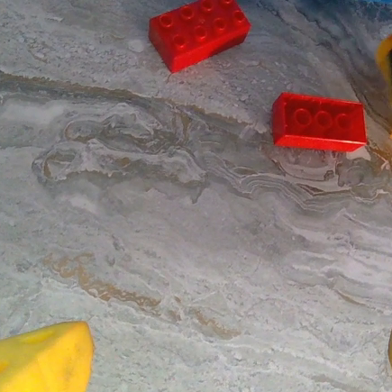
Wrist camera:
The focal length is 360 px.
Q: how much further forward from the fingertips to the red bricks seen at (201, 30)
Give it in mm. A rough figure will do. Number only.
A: 193
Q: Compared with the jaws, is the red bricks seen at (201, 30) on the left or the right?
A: left
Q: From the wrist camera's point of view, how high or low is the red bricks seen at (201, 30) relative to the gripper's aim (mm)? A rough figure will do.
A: 77 up
